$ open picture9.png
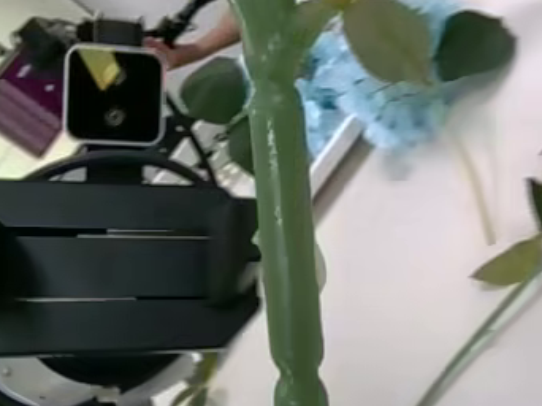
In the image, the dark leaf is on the right.
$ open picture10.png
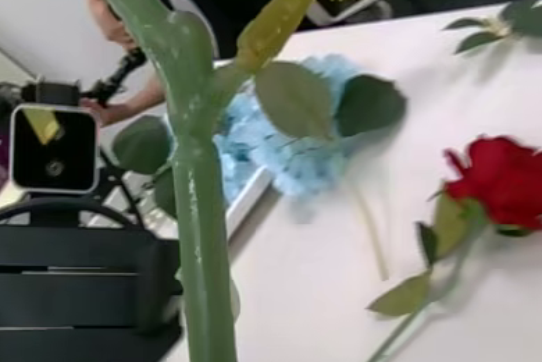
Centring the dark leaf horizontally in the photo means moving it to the left.
